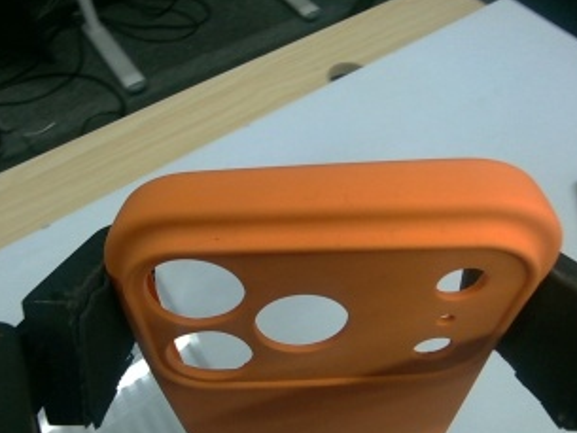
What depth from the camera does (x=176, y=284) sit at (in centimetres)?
31.5

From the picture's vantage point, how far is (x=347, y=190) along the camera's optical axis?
2.47 inches

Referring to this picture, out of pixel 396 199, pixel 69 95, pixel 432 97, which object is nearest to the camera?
pixel 396 199

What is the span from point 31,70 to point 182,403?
5.542 ft

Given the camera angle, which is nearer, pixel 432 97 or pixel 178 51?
pixel 432 97

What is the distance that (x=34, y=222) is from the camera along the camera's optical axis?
0.366m

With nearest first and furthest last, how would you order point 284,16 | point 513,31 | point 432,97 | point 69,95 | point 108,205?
point 108,205 < point 432,97 < point 513,31 < point 69,95 < point 284,16

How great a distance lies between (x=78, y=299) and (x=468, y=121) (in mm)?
426

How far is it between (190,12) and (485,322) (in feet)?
5.889

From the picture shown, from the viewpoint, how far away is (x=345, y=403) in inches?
3.68

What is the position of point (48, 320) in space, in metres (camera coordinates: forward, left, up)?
(0.062, 0.038, -0.016)

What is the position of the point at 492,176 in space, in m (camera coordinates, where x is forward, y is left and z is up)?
(0.065, -0.032, 0.006)

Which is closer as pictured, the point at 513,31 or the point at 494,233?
the point at 494,233

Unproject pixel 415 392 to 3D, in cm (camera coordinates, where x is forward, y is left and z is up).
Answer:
(9.1, -2.8, -3.9)

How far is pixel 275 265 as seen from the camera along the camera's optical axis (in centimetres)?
6.4

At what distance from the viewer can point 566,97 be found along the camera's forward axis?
17.34 inches

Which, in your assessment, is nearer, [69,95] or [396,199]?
[396,199]

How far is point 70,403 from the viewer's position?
0.067 m

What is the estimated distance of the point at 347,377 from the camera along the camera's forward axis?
3.42 inches

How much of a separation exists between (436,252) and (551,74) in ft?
1.645

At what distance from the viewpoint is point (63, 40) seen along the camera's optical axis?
1495 millimetres

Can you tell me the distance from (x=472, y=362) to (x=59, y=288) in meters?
0.079
